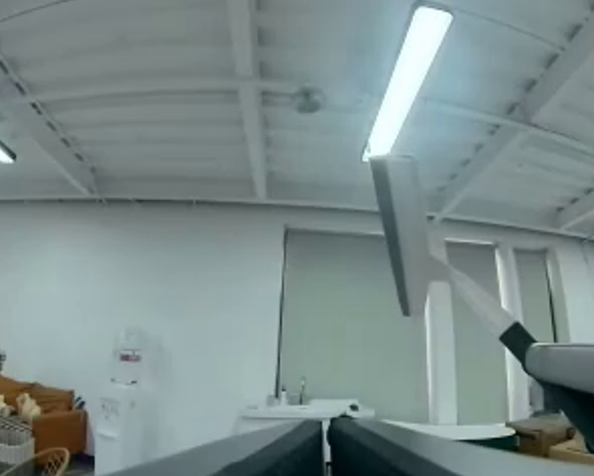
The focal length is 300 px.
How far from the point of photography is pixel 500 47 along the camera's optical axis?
140.1cm

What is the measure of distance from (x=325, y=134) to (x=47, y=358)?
10.917 feet

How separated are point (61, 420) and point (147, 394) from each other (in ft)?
2.60

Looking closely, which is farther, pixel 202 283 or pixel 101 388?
pixel 202 283

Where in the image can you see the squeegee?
(395, 241)

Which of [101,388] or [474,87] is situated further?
[101,388]

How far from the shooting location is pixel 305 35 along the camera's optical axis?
5.062 ft

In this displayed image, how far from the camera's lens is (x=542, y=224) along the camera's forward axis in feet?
9.79

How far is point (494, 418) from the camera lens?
2.46 meters

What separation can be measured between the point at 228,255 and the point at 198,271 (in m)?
0.33

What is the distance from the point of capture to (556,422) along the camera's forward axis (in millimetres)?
1895

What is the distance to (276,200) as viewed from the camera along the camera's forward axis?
9.567ft

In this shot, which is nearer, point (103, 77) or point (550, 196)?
point (103, 77)

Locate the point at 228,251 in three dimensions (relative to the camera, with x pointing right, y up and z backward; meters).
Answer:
(-0.675, -0.125, -2.954)

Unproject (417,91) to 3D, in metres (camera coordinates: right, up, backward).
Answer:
(0.623, 0.780, -1.454)

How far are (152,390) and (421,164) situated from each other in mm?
3139

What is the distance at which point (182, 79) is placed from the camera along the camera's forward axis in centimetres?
185.1

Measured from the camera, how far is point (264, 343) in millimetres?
2657
